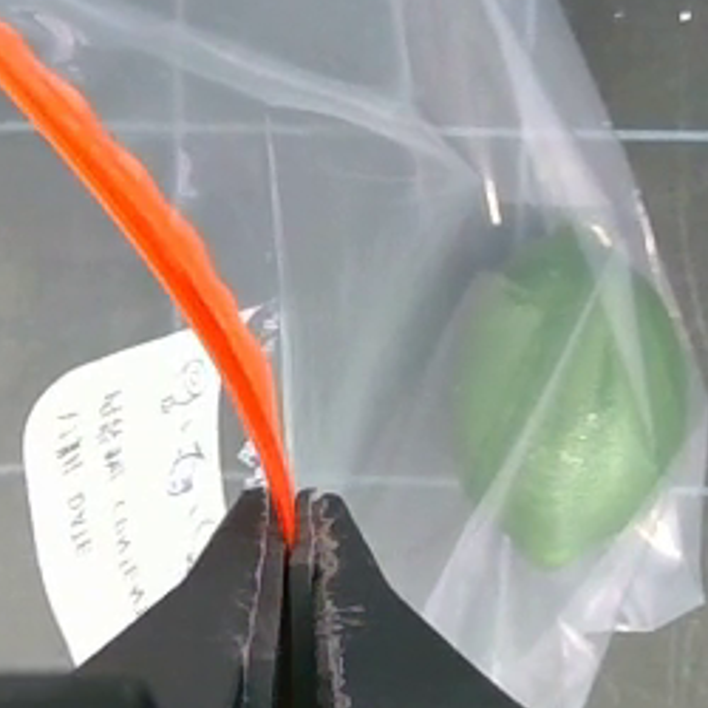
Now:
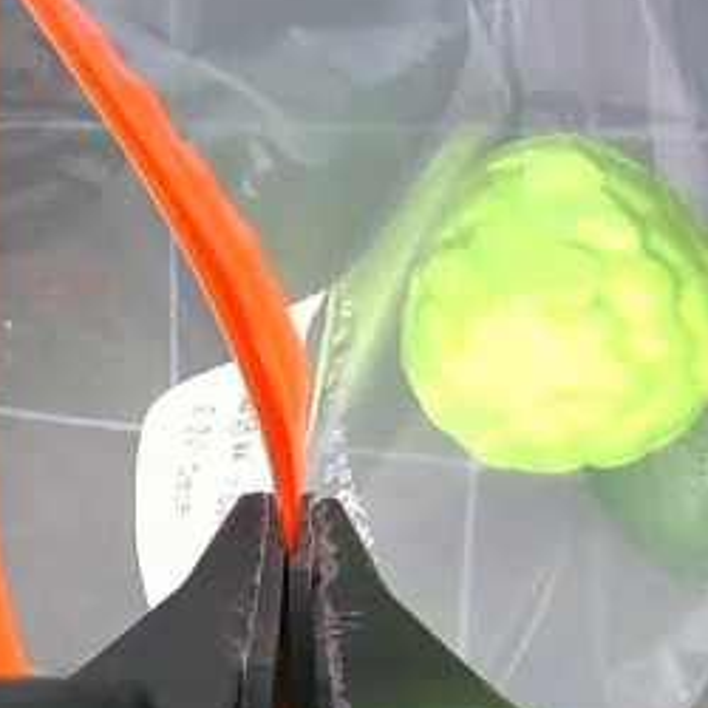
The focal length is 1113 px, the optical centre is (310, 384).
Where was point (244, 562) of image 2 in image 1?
on the gripper
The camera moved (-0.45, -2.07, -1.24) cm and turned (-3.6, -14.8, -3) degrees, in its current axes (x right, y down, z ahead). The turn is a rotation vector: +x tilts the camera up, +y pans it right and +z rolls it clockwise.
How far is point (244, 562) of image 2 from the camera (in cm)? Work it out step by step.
In image 1: it moves with the camera, so can't triangulate
Depth by eye ≈ 11.4 cm
